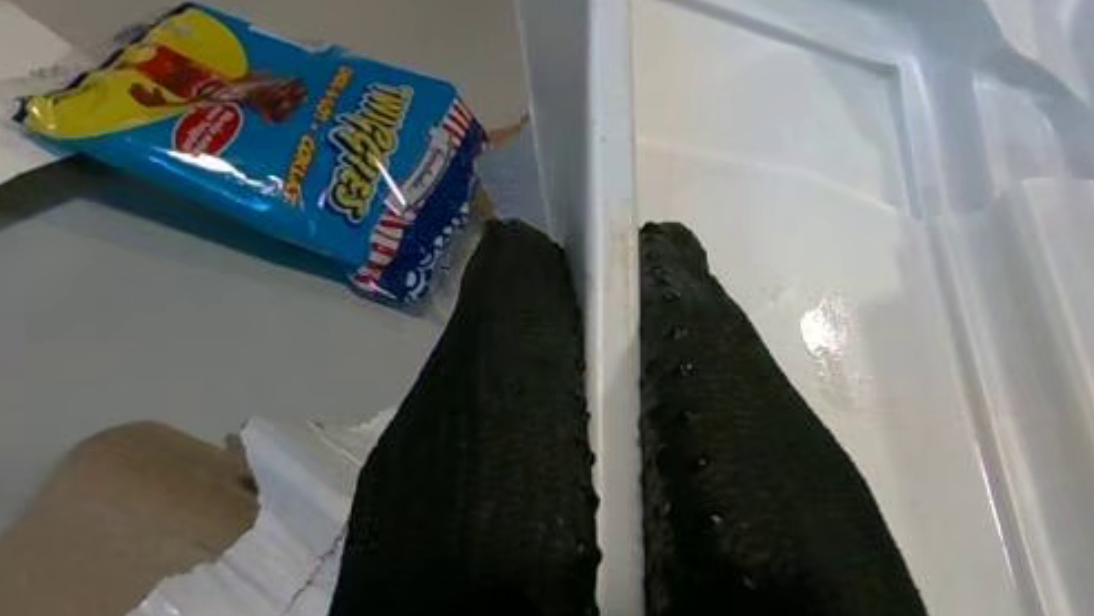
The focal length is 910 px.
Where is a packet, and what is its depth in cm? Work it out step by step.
Pixel: (339, 152)
Endpoints: (121, 50), (466, 217)
Size in the image = sqrt((466 - 121)^2 + (217 - 50)^2) = 383 px
Physical size ≈ 13.0 cm
Depth = focal length * physical size / size in the image = 910 * 13.0 / 383 = 30.9 cm
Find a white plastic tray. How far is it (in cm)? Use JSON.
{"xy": [854, 36], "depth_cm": 16.0}
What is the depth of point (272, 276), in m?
0.275
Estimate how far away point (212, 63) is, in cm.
31.8
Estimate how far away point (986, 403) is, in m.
0.136
